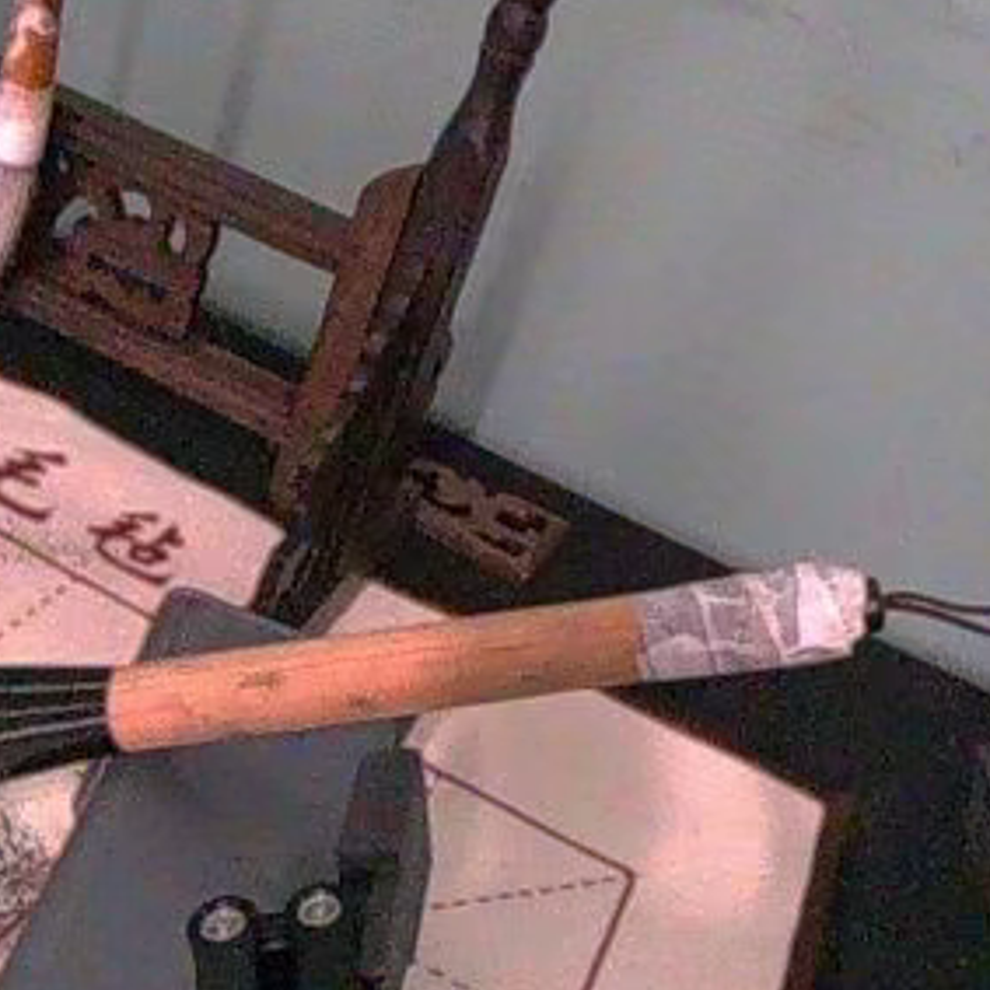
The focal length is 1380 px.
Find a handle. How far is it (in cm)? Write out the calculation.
Pixel: (781, 617)
Endpoints: (110, 713), (865, 605)
Span in pixels = √((865 − 110)² + (713 − 605)²) = 763 px
Physical span ≈ 11.4 cm
Distance from the camera = focal length × physical span ÷ span in pixels = 1380 × 11.4 ÷ 763 = 20.6 cm
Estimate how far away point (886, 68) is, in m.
0.39
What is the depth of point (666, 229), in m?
0.42
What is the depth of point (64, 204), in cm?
32.9
